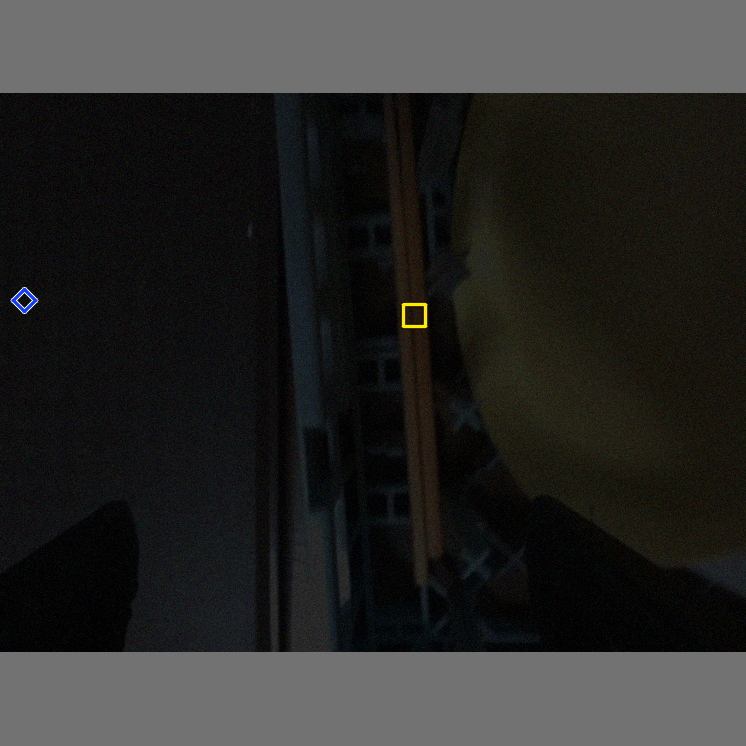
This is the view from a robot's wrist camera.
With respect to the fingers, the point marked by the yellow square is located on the right.
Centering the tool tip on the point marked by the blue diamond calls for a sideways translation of 169 mm left.
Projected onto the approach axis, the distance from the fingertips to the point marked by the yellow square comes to 173 mm.
